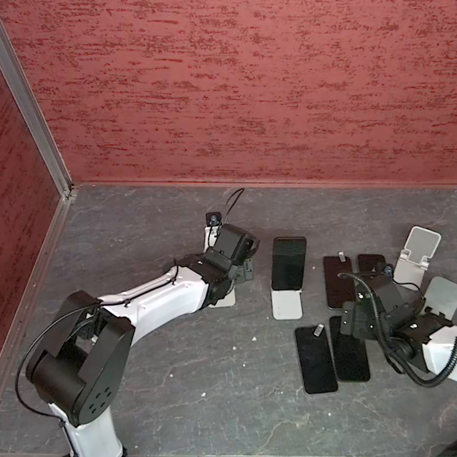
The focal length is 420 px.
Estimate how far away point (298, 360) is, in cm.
90.3
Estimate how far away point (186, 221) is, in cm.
115.1
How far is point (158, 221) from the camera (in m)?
1.154
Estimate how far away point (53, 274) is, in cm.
104.5
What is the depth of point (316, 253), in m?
1.088
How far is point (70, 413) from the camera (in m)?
0.473
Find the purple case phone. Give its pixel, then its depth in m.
(319, 369), 0.891 m
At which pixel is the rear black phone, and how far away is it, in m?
(287, 256), 0.918 m
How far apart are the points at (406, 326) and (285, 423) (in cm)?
33.5
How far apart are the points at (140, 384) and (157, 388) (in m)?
0.035
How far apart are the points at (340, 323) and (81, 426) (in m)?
0.515
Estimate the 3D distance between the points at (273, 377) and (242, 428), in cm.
11.8
